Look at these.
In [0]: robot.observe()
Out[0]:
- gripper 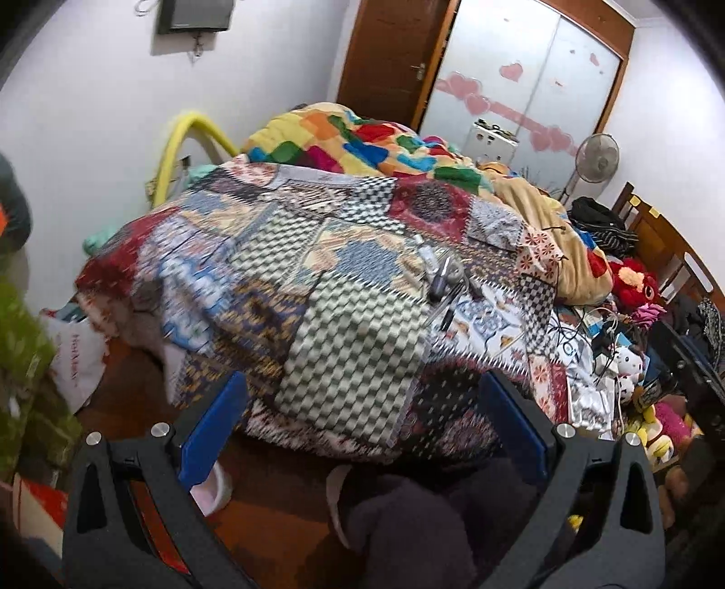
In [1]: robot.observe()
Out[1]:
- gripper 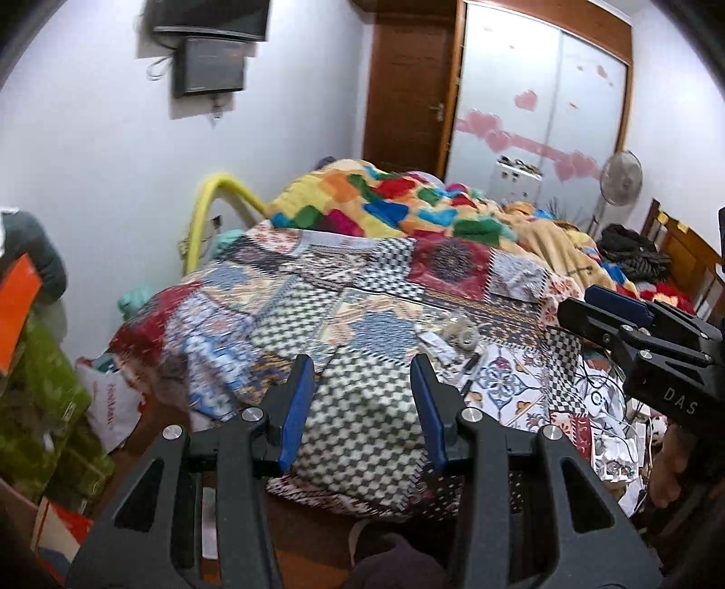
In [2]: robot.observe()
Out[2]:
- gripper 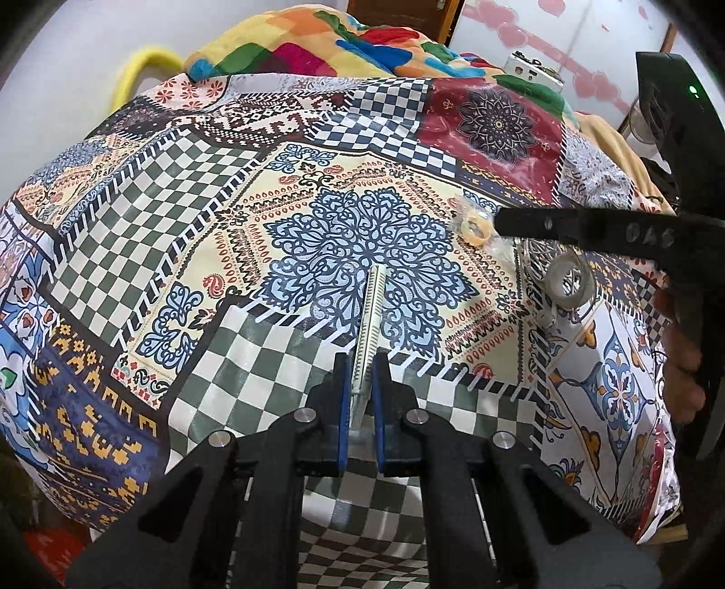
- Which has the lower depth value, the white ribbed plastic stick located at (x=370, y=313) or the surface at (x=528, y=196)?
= white ribbed plastic stick located at (x=370, y=313)
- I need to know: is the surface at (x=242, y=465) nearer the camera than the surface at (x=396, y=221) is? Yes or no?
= Yes.
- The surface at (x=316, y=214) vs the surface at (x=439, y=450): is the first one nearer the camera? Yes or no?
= No.
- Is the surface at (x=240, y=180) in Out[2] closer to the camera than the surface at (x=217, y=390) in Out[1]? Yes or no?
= Yes.
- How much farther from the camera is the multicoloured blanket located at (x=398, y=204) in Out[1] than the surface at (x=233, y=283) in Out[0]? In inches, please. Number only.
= 21.0
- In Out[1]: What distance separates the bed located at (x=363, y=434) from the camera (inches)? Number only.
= 15.5
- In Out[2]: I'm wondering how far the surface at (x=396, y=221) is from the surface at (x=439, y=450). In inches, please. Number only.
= 6.2
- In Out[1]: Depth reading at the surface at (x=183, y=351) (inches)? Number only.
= 15.6
